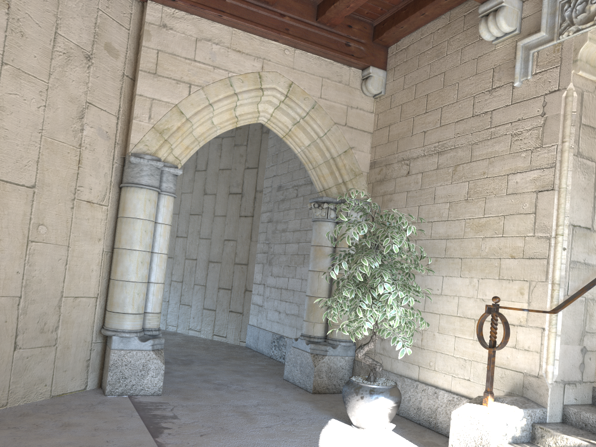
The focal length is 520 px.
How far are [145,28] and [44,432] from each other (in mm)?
2864

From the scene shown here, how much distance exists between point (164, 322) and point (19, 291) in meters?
4.76

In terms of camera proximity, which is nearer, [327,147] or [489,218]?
[489,218]

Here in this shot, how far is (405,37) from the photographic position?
4519 mm

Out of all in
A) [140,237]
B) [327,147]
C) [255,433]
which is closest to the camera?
[255,433]

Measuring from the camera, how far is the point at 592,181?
308 cm

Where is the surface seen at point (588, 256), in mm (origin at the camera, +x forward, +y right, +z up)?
(3055, 1723, -52)

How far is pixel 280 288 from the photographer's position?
6165mm

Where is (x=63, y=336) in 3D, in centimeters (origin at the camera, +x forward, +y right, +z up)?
(353, -161, -61)

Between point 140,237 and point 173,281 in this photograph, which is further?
point 173,281

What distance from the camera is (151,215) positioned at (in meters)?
3.84

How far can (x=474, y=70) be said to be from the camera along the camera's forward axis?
371 centimetres

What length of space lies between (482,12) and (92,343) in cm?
359

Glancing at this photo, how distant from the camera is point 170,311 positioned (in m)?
7.79

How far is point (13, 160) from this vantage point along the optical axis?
3081 mm

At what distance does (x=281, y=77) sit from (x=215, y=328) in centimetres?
399

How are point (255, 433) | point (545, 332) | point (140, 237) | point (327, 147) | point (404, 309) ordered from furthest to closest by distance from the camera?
point (327, 147), point (140, 237), point (404, 309), point (255, 433), point (545, 332)

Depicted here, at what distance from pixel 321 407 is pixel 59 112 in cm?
281

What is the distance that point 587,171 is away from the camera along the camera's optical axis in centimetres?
306

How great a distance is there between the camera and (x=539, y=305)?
3.01 m

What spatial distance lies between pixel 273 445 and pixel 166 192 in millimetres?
2080

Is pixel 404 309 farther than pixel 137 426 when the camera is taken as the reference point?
Yes

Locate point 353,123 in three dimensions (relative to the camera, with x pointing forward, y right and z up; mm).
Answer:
(4699, 501, 1129)
